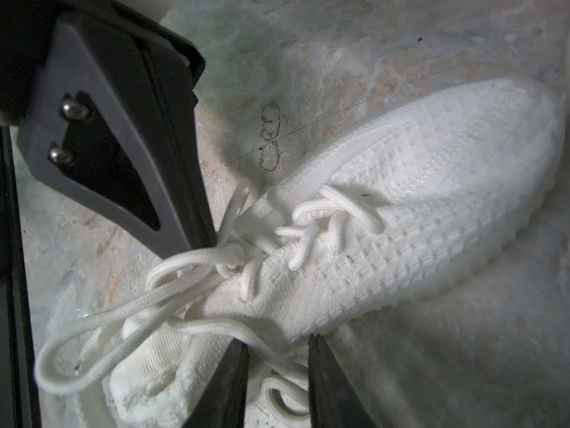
Q: Depth reading at pixel (196, 300)? [meters] Just the number.
A: 0.096
Q: Distance, pixel (122, 311) to pixel (514, 346)? [meters] Just the number.
A: 0.162
Q: Tell me by how much pixel (553, 321) is farther from the camera than pixel (53, 82). [meters] Just the number.
A: 0.026
Q: Estimate the real-world distance between pixel (553, 321) and pixel (399, 254). [meters] Just the number.
A: 0.071
Q: How far apart are pixel (53, 82) and pixel (250, 254) in real space, point to point? [meters] Just the number.
A: 0.091
Q: Where along the depth axis is pixel (122, 311), counting from the camera? [meters] Just the number.
A: 0.090
Q: How far from the camera would you say pixel (514, 346) is? [meters] Just the number.
A: 0.107
